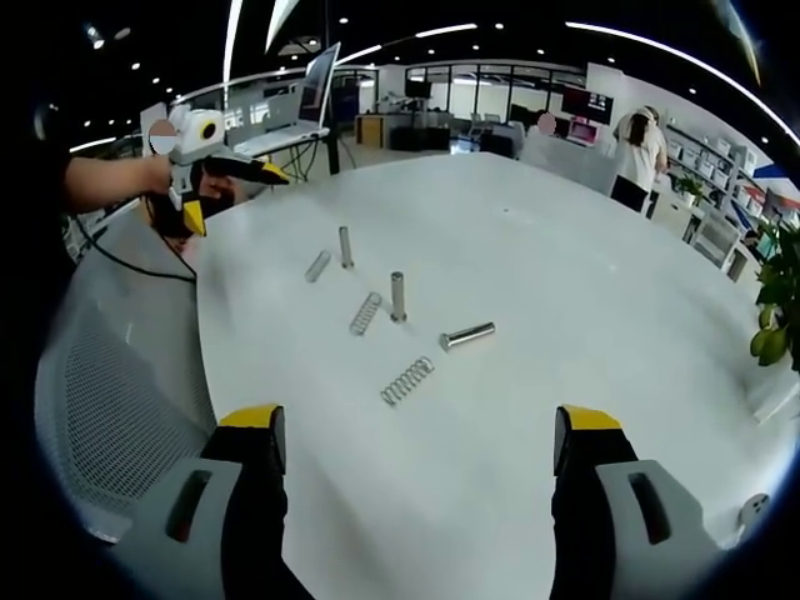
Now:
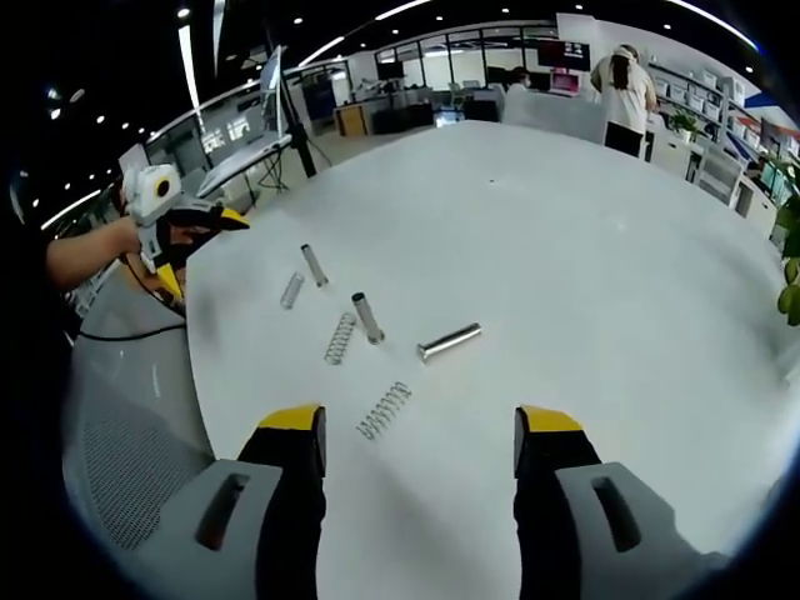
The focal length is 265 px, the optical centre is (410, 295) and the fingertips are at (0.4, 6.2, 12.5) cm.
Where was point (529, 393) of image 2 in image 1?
[540, 391]
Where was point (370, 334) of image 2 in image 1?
[395, 313]
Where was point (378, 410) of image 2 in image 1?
[402, 379]
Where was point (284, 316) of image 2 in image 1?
[307, 288]
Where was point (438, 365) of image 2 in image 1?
[456, 353]
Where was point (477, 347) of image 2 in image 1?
[491, 344]
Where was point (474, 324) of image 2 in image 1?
[489, 323]
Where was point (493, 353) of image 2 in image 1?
[504, 351]
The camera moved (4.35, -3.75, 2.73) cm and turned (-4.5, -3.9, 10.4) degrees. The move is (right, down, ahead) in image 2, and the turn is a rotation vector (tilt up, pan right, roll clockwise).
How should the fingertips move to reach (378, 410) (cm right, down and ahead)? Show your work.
In image 1: (402, 379)
Lens distortion: too large to triangulate
Estimated depth ≈ 19.9 cm
Right of the camera ≈ -2.6 cm
Down from the camera ≈ 9.3 cm
From the fingertips = (right, down, depth) - fingertips = (-2.6, 9.3, 19.9) - (0.4, 6.2, 12.5) = (-3.0, 3.1, 7.4) cm
If I closed now, would that point be between the fingertips? no
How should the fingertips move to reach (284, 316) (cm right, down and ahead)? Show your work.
In image 1: (307, 288)
Lens distortion: too large to triangulate
Estimated depth ≈ 29.4 cm
Right of the camera ≈ -15.3 cm
Down from the camera ≈ 2.6 cm
From the fingertips = (right, down, depth) - fingertips = (-15.3, 2.6, 29.4) - (0.4, 6.2, 12.5) = (-15.7, -3.6, 16.9) cm
If I closed now, would that point be between the fingertips? no
